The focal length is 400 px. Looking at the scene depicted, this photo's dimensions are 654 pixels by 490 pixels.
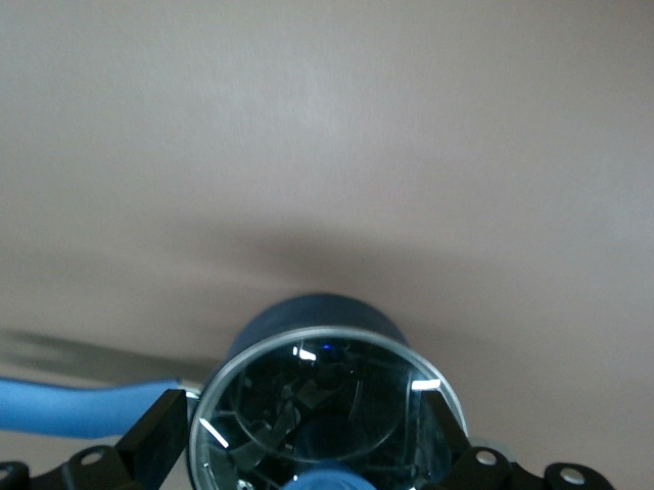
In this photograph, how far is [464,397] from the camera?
1.132 ft

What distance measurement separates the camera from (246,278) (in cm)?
31.5

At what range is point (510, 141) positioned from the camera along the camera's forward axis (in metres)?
0.307

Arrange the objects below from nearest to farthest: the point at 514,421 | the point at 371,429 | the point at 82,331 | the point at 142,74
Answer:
1. the point at 371,429
2. the point at 142,74
3. the point at 82,331
4. the point at 514,421

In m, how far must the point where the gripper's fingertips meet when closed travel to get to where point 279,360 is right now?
0.093

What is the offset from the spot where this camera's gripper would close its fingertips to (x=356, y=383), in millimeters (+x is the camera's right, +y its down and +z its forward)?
(27, 26, 96)

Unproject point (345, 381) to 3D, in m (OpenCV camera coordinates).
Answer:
(0.010, 0.087, 0.261)

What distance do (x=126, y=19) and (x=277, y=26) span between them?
0.348ft

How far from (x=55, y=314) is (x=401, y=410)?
0.901 feet

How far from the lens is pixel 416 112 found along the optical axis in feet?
0.982

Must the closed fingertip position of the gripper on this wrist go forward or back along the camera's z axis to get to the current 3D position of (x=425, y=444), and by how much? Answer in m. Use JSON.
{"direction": "back", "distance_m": 0.023}

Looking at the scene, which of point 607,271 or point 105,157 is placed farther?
point 607,271

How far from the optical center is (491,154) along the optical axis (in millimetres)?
308

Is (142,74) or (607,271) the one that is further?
(607,271)

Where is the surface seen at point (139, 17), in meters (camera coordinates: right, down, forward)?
(-0.134, -0.163, 0.276)

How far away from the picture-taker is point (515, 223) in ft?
1.047

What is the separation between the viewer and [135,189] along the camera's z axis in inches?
11.72

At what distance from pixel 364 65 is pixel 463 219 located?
0.141m

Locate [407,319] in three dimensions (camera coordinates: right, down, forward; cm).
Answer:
(6.4, 5.8, 32.9)

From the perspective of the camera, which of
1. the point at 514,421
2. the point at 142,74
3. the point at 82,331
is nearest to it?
the point at 142,74

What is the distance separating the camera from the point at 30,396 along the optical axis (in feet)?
0.740

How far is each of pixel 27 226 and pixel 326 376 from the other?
0.827 feet

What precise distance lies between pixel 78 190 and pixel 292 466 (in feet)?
0.827

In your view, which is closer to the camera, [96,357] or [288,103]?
[288,103]

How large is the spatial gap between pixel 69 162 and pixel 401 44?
26.0 cm

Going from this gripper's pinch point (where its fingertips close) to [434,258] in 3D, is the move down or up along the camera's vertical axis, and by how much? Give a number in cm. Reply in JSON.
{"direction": "up", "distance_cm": 5.5}

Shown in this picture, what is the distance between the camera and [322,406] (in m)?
0.263
